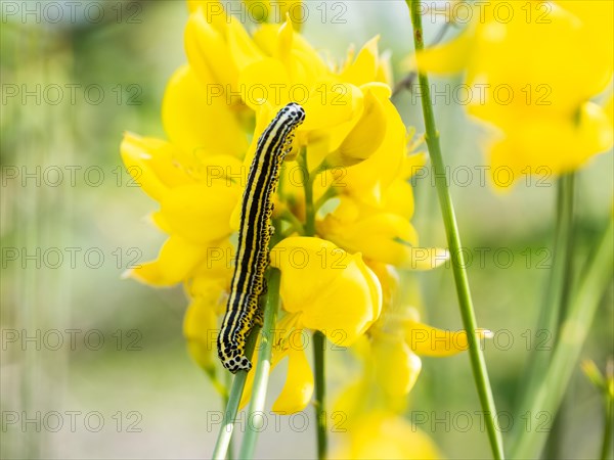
By how much does the camera's distance to the spot at [281, 56] exceed its distance to the spot at [566, 67]? Use centimetres. Round it. By about 3 centimeters.
How far is the yellow petal at pixel [383, 240] located from the yellow flower at pixel [317, 307]? Use centimetres. Round it. Roughly 2 centimeters.
How far away from the viewer does the spot at [402, 178] sit? Use centimetres. Round it. Around 21 centimeters.
Between the spot at [566, 67] and the spot at [402, 178], how far is it? Use centimetres. Round it. approx 5 centimeters
Estimate the distance that separates the spot at [551, 38] and the spot at [281, 56]. Use centimetres. Round it. It's about 5 centimeters.
